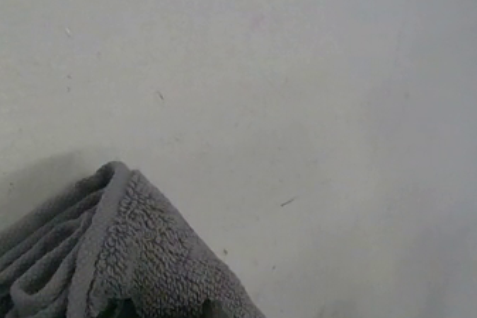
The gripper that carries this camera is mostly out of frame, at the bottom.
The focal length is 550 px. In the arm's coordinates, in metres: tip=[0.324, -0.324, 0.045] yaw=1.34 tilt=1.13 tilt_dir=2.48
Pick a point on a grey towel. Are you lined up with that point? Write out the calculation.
Grey towel: pixel (106, 242)
Spot straight below the gripper: (168, 310)
Error right in the image ≈ -0.016 m
Error up in the image ≈ 0.018 m
Image right, in the arm's axes = (cos(yaw), sin(yaw)) = (cos(1.34), sin(1.34)) = (0.229, 0.973)
Image up, in the arm's axes = (-sin(yaw), cos(yaw)) = (-0.973, 0.229)
Move = error right * image right + error up * image up = -0.016 * (0.229, 0.973) + 0.018 * (-0.973, 0.229) = (-0.021, -0.011) m
Target = tip + move = (0.324, -0.324) + (-0.021, -0.011) = (0.303, -0.335) m
Length of the move = sqrt((-0.021)^2 + (-0.011)^2) = 0.024 m
Lined up (within 0.02 m)? 0.024 >= 0.02, so no
